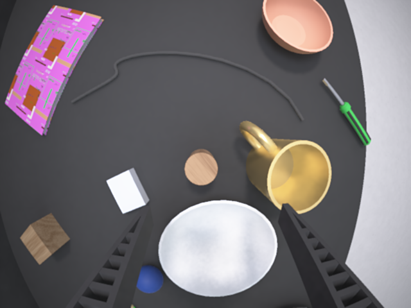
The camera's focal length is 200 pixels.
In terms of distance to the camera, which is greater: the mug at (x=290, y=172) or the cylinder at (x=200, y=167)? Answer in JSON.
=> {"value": "mug"}
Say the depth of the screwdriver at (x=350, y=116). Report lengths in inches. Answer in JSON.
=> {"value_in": 8.9}
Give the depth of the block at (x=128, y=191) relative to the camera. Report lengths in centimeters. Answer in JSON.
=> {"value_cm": 22.5}
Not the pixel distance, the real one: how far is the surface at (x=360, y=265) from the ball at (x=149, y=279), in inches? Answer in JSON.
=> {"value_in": 67.6}
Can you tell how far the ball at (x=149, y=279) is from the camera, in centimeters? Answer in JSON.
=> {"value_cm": 22.0}
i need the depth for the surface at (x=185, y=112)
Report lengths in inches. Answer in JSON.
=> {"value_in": 9.4}
